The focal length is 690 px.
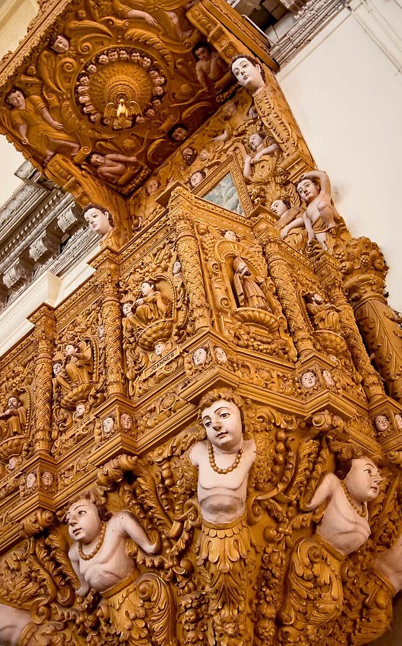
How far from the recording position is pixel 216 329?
3500mm

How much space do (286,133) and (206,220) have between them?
2031 mm

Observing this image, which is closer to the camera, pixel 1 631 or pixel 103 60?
pixel 1 631

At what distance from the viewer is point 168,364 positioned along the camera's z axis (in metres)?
3.69

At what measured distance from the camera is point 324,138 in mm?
5853

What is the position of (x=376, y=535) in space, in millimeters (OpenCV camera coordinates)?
(872, 1060, 3505)

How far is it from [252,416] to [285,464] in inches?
11.1

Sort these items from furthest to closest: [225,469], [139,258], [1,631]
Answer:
[139,258] → [1,631] → [225,469]

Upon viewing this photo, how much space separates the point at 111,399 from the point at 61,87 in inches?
155

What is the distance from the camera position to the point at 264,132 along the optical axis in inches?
248

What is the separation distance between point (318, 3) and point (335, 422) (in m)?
4.92

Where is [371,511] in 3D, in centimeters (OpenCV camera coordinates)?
(84, 93, 346)

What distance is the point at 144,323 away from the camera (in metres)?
4.09

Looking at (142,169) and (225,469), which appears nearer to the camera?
(225,469)

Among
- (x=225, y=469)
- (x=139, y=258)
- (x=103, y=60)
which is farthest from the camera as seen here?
(x=103, y=60)

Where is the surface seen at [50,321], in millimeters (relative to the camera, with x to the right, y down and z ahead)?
(-1108, -13, 5060)

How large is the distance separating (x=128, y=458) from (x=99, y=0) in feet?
14.8

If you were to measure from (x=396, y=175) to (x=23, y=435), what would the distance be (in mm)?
3215

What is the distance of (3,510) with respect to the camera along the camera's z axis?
4.32 meters

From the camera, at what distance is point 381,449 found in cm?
357

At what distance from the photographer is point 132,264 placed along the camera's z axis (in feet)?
15.1

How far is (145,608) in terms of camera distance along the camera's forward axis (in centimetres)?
334

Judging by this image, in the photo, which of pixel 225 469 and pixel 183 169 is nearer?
pixel 225 469
